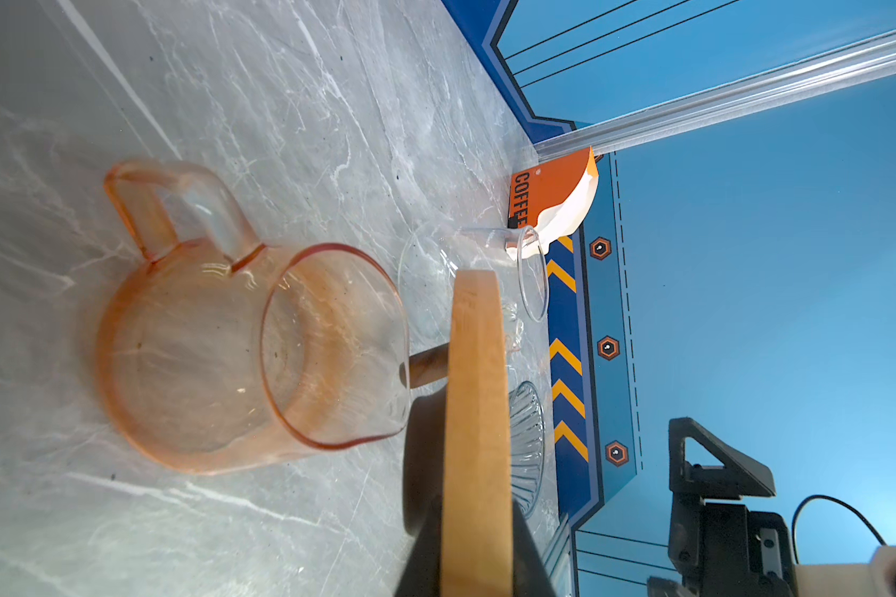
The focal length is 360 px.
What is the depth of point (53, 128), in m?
0.134
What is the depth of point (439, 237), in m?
0.376
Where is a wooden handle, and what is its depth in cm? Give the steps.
Location: (478, 447)
Edges: (445, 454), (510, 454)
Apparent size = 510 - 445 = 65 px
True size ~ 1.2 cm
Distance from the camera = focal length * true size / apparent size = 360 * 1.2 / 65 = 6.6 cm
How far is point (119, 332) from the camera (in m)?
0.145
